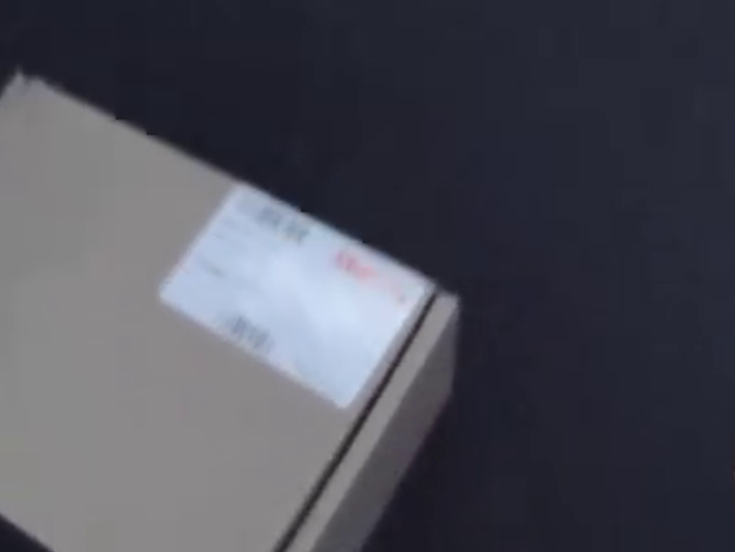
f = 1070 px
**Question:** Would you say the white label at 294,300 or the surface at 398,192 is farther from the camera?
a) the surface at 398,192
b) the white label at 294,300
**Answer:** a

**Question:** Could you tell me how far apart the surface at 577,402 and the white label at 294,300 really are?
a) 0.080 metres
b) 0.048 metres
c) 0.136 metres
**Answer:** c

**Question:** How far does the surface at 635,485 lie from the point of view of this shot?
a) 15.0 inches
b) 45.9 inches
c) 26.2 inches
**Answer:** a

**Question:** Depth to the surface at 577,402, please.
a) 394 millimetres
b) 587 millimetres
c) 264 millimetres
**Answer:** a

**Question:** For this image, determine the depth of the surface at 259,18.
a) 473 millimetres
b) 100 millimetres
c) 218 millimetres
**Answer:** a

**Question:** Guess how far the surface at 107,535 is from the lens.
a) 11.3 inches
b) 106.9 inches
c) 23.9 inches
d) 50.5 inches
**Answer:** a

